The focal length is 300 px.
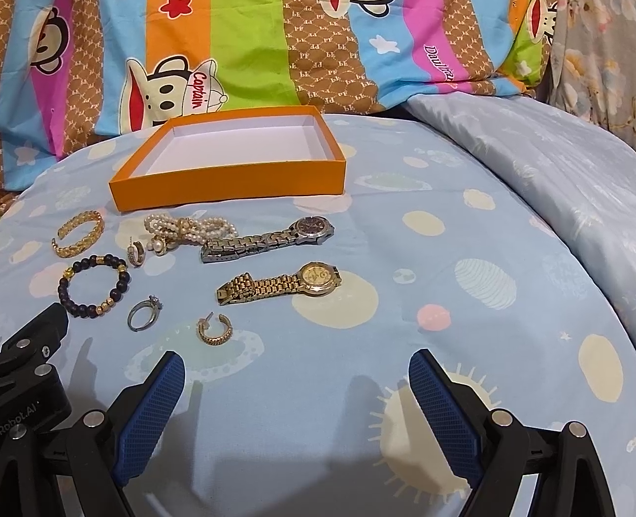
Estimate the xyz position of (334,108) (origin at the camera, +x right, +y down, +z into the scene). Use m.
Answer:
(0.032, -0.263, 0.491)

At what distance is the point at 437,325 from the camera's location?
0.527 ft

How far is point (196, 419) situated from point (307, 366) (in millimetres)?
59

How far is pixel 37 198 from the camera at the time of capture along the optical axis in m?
0.277

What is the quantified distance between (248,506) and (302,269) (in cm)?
13.4

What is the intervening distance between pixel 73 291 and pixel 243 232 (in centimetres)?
13.9

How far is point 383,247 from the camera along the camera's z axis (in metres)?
0.210

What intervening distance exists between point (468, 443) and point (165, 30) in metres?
0.702

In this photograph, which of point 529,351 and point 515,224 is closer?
point 529,351

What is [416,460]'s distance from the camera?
106mm

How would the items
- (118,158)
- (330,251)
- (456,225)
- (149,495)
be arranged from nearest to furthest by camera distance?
(149,495), (330,251), (456,225), (118,158)

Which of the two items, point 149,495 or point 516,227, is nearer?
point 149,495

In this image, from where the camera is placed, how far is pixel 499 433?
0.202ft

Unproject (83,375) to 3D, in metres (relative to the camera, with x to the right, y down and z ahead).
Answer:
(-0.130, 0.064, 0.124)

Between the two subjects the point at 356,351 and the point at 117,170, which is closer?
the point at 356,351

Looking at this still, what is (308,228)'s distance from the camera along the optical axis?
21.5 cm

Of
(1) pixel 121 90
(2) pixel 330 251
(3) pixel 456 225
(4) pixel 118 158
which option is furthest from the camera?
(1) pixel 121 90

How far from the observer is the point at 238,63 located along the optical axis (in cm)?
47.9

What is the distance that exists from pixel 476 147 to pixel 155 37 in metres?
0.598

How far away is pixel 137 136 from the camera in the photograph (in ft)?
1.320

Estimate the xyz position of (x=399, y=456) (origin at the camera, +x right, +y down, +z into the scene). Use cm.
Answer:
(3.7, 8.4, 10.8)

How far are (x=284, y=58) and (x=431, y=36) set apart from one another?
1.211ft

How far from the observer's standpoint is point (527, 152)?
0.318m
